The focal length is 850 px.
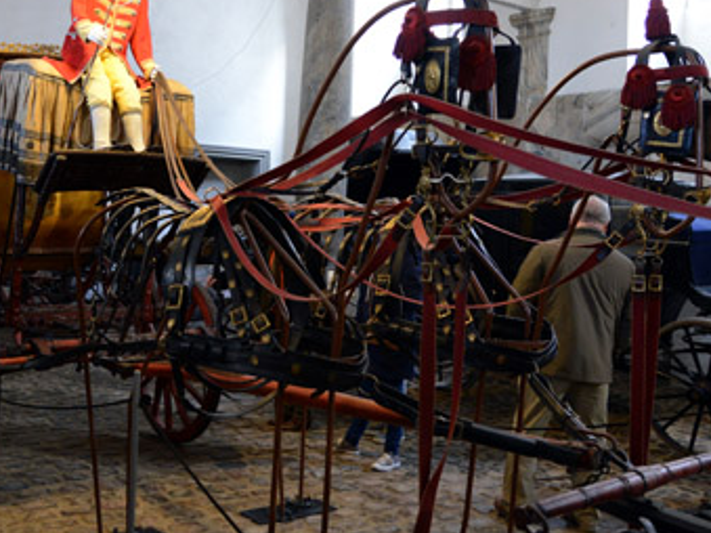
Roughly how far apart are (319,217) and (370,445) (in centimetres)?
208

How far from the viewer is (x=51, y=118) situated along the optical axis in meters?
4.51

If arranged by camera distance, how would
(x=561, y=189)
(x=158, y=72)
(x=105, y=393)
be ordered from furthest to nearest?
1. (x=105, y=393)
2. (x=158, y=72)
3. (x=561, y=189)

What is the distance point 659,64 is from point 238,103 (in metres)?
6.31

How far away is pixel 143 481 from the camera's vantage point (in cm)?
475

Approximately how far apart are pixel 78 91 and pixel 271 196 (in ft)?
6.96

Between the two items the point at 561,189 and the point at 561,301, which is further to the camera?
the point at 561,301

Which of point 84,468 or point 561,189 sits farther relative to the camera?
point 84,468

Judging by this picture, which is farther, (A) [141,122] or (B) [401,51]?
(A) [141,122]

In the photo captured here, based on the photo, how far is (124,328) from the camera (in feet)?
11.9

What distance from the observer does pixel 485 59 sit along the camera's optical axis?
2.44 meters

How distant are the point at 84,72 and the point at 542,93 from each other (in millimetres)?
7877

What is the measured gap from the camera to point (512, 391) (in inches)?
311

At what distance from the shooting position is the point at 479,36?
243 cm

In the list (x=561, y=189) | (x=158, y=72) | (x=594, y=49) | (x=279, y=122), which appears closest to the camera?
(x=561, y=189)

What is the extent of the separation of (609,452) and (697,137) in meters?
1.11

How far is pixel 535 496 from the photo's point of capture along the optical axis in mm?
4812

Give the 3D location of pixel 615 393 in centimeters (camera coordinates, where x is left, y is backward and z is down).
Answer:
(-235, -825, 114)

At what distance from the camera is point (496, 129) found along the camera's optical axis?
79.6 inches

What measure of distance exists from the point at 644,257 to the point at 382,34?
11905 millimetres

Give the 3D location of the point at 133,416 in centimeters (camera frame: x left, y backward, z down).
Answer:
(68, -258, 46)

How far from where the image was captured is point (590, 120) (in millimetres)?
11017

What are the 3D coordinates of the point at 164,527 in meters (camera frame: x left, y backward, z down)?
(0.92, -4.09, 1.25)
